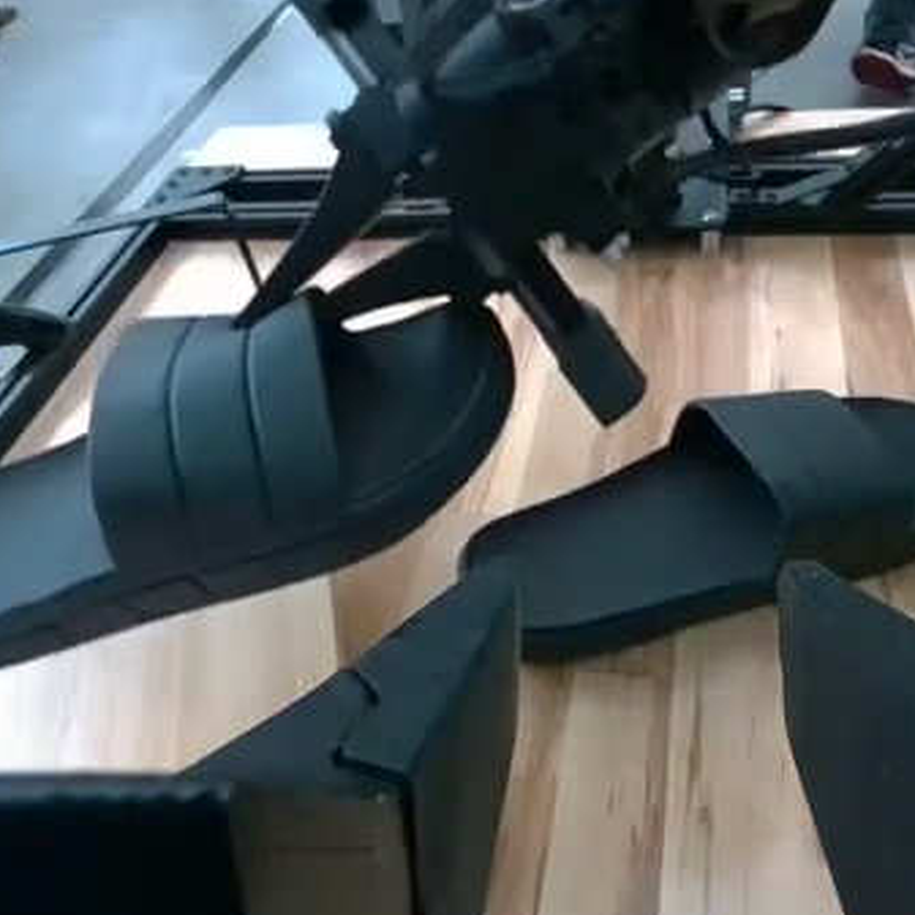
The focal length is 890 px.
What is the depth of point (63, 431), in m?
0.55
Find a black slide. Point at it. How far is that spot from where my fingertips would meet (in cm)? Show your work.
Where the fingertips would meet: at (665, 606), depth ≈ 11.0 cm
Black slide: at (799, 475), depth ≈ 38.0 cm
Forward = object depth − fingertip depth = 38.0 − 11.0 = 27.0 cm
Right of the fingertips ≈ 8.3 cm
Down from the fingertips ≈ -0.9 cm
Straight-line distance = √(forward² + right² + down²) = √(27.0² + 8.3² + (-0.9)²) = 28.3 cm
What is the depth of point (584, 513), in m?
0.42
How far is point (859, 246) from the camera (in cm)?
60.4
